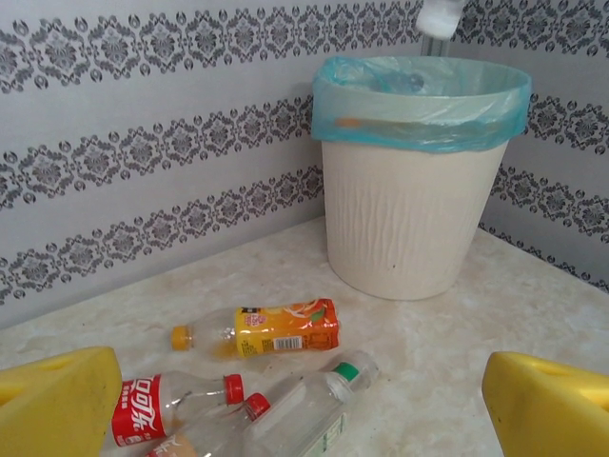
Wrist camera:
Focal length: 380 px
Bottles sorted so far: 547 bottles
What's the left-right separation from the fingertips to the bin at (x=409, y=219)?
Approximately 13.4 cm to the right.

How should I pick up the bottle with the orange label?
Grip it gently around the middle, across its width, so the thin plastic doesn't crush.

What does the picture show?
A gripper's view of plastic bottles lying near a white bin lined with a blue bag.

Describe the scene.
Several plastic bottles lie on a pale marbled surface in front of a white bin with a blue liner. The walls behind are grey with bands of dark ornate patterns. Two yellow gripper fingers show at the left and right edges.

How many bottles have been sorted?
So far, 547 bottles have been sorted.

